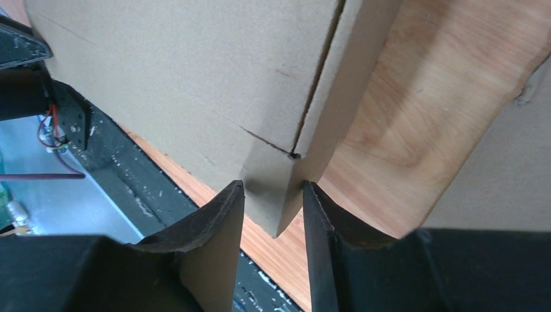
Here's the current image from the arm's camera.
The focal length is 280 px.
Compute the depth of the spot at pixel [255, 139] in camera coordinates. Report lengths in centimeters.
13.2
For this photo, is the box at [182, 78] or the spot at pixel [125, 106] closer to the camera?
box at [182, 78]
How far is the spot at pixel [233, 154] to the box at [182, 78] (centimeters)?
4.8
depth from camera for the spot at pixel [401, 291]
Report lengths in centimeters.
3.9
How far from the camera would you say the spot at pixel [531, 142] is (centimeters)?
12.0
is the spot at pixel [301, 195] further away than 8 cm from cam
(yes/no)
Yes.
